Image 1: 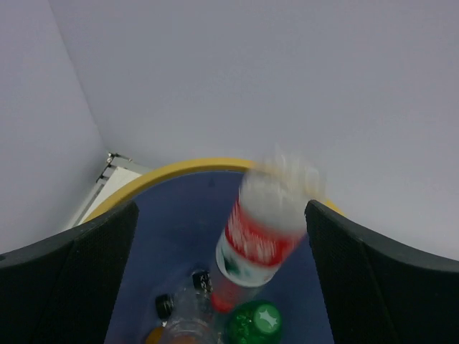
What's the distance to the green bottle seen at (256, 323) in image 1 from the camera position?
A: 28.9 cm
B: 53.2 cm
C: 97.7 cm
A
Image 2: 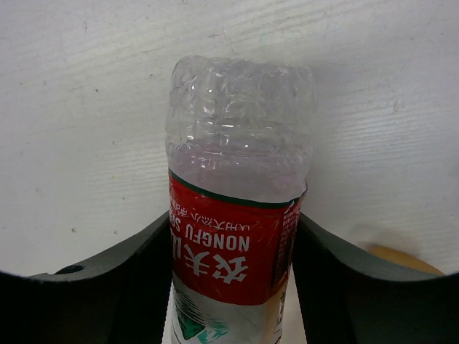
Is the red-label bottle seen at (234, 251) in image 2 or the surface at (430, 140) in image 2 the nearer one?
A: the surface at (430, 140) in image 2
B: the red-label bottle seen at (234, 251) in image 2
B
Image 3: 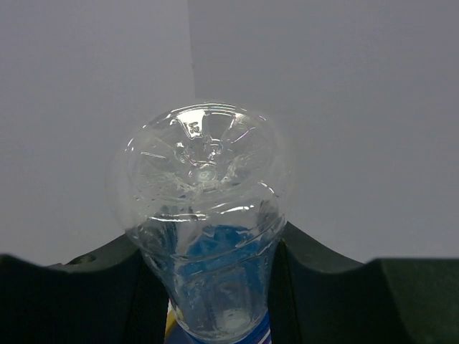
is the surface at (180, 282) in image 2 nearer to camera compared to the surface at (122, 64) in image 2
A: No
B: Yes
B
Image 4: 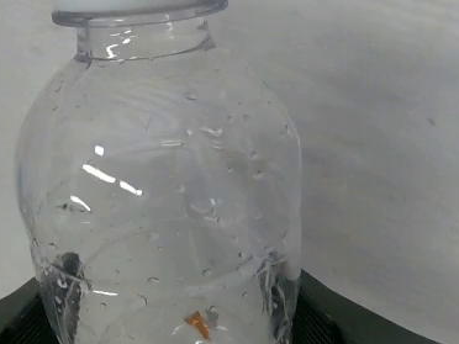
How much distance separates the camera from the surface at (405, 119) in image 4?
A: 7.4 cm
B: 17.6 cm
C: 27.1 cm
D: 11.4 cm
B
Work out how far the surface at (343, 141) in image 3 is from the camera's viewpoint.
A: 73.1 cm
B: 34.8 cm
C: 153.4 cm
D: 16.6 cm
B
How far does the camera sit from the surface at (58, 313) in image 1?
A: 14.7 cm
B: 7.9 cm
B
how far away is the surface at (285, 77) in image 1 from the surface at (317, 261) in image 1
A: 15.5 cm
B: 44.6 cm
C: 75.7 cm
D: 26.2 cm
D
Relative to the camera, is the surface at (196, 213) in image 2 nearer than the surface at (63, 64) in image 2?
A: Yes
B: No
A
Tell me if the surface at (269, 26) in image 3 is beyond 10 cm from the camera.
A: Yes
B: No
A
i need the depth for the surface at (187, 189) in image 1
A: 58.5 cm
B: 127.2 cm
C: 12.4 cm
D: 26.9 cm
D
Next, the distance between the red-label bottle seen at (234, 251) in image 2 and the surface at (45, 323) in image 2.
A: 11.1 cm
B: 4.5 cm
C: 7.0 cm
C
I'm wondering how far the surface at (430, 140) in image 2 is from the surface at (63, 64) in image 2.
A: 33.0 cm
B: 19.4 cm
B
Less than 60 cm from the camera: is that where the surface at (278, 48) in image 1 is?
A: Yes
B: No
A
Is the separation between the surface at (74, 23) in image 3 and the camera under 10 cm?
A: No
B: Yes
A
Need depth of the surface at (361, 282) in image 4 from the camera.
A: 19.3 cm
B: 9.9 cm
A
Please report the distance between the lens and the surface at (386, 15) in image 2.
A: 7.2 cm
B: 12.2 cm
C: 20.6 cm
B
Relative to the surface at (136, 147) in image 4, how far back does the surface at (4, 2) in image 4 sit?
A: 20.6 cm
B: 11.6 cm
B
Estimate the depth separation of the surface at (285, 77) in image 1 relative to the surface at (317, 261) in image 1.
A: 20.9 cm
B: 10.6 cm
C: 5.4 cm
A
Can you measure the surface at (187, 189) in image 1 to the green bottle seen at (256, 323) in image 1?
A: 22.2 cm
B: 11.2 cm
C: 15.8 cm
C
